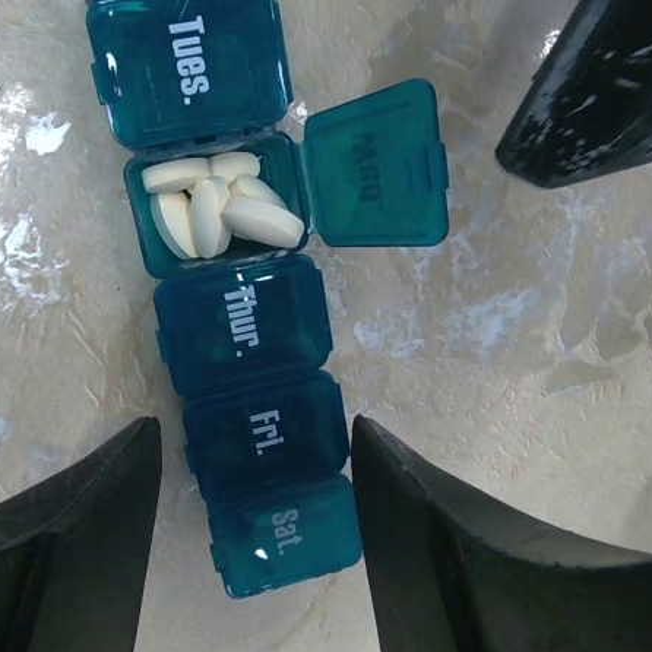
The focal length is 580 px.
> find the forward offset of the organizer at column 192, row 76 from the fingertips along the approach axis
About 39 mm along the axis.
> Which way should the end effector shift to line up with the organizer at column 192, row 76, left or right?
Should be left.
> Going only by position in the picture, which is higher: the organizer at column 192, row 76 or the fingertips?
The organizer at column 192, row 76 is higher in the picture.
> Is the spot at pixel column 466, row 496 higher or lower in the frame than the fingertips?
In the frame, the spot at pixel column 466, row 496 appears lower than the fingertips.
